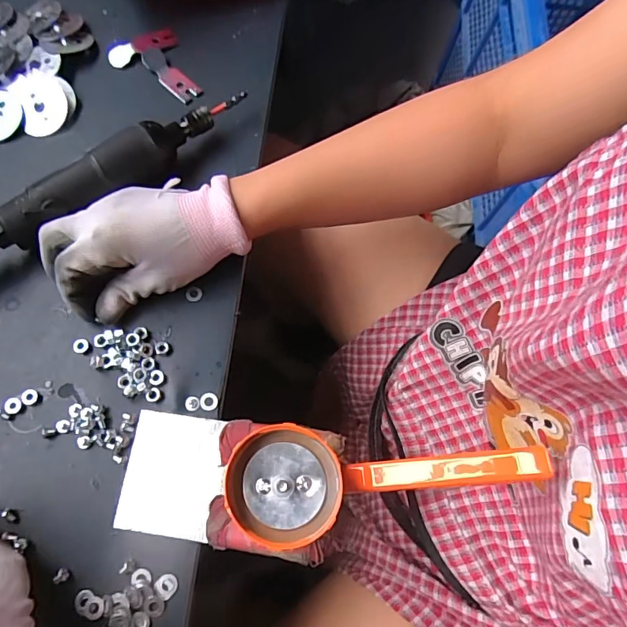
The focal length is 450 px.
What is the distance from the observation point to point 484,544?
319 millimetres

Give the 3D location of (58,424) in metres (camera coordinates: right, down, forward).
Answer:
(-0.172, 0.074, 0.284)

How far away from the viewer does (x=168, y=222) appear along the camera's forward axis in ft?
0.95

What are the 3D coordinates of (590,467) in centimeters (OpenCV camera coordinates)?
(12.4, 7.0, 21.2)

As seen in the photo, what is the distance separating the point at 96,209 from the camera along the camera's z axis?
0.29 metres

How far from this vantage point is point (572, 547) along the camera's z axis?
0.22 metres

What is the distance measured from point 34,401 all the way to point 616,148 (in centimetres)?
36.7

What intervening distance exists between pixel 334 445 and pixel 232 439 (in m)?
0.06

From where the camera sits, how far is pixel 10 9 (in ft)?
1.35

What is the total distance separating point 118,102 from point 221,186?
17.3cm

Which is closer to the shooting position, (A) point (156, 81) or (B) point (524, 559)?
(B) point (524, 559)

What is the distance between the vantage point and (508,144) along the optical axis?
332 mm

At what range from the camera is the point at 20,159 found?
36.2 centimetres

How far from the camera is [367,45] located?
3.900 ft

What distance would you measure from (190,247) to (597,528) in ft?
0.87

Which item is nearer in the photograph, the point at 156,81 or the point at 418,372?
the point at 418,372

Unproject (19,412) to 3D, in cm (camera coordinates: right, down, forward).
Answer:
(-20.1, 6.8, 28.7)

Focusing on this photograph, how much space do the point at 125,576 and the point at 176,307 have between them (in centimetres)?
17.9

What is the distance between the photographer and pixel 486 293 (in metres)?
0.32

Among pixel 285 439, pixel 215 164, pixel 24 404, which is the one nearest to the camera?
pixel 285 439

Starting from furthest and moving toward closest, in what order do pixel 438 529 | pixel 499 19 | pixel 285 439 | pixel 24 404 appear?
pixel 499 19, pixel 438 529, pixel 24 404, pixel 285 439

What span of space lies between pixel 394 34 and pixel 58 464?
129.1 cm

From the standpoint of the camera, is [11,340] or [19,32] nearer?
[11,340]
